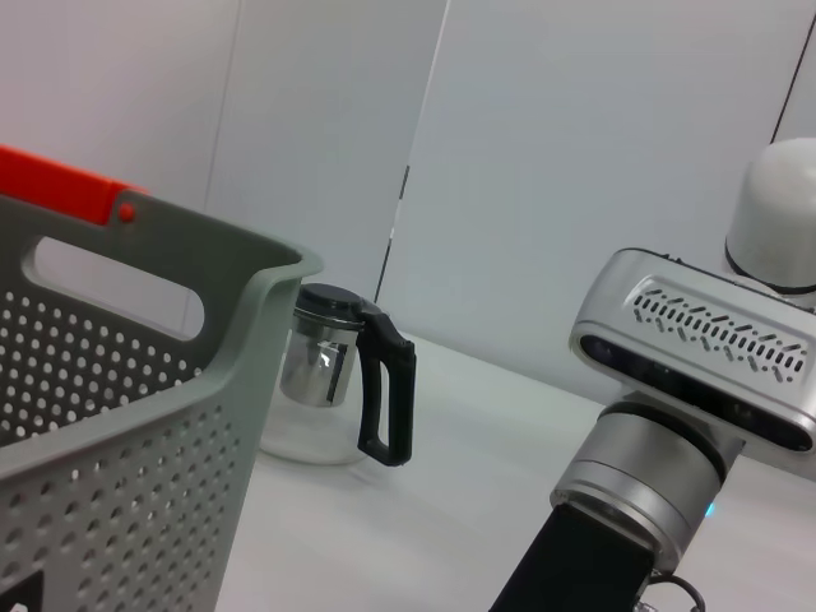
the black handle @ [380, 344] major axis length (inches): 4.3
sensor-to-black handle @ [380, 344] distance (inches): 21.3
